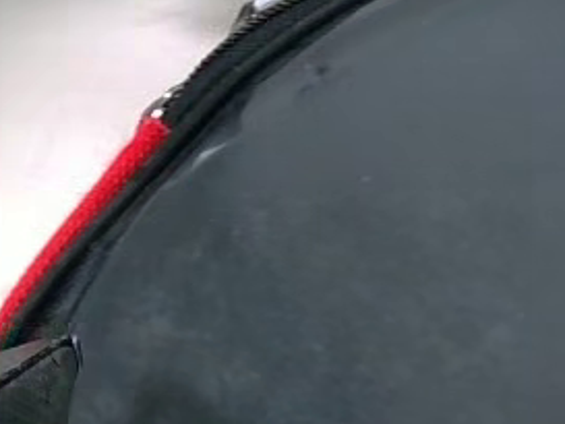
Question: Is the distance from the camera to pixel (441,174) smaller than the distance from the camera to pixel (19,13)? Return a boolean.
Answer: True

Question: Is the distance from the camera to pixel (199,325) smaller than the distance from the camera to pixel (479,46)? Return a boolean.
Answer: True

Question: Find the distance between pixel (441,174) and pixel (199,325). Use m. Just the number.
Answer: 0.045

